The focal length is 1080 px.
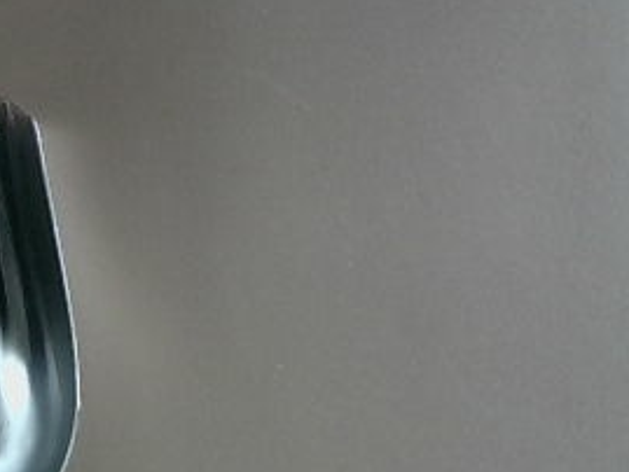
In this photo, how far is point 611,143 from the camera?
35.6 centimetres

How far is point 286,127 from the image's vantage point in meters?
0.349

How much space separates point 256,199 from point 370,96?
49 millimetres

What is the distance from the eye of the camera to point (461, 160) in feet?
1.157

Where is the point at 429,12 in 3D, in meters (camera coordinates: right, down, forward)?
(0.036, -0.072, 0.352)

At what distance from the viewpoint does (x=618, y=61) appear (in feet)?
1.167

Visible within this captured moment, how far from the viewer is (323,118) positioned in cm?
35.0

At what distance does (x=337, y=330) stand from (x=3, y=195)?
114 mm

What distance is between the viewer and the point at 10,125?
0.331 m

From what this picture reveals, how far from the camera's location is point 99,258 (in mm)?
345

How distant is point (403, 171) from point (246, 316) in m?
0.069

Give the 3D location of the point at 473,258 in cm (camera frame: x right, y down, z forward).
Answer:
(5.0, 0.7, 35.3)

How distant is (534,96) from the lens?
35.4 cm

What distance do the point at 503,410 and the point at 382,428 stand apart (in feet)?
0.128

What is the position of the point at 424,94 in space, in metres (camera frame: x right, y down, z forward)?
(0.035, -0.045, 0.352)

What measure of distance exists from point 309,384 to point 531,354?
7.1cm

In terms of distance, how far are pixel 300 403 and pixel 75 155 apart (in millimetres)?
108

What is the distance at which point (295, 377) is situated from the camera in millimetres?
350
